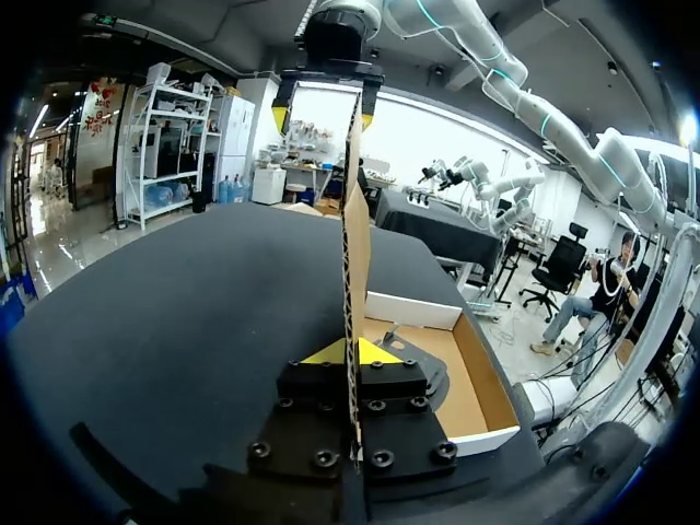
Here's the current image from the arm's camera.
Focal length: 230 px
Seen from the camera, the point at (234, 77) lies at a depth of 3303 millimetres.
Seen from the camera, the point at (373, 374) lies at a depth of 77 millimetres.
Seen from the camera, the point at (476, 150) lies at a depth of 4299 millimetres.
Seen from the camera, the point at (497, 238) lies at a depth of 1226 millimetres.
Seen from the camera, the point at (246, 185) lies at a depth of 3595 millimetres.
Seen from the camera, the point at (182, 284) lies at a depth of 265 millimetres.
